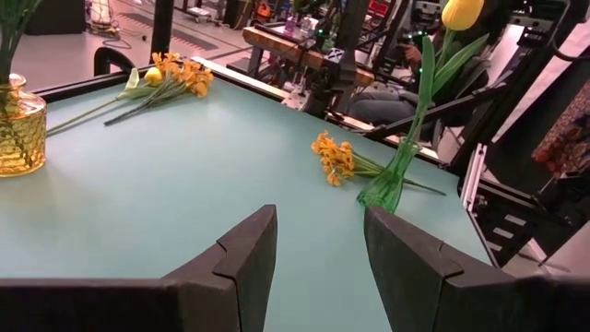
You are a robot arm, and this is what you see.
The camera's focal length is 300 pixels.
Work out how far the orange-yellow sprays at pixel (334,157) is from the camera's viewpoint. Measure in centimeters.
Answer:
56.8
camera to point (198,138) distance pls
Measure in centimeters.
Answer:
51.3
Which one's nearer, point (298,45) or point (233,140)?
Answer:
point (233,140)
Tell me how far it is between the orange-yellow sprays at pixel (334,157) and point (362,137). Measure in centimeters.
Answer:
18.3
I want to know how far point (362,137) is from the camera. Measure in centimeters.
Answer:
71.9
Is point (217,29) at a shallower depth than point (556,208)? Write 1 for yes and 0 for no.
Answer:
0
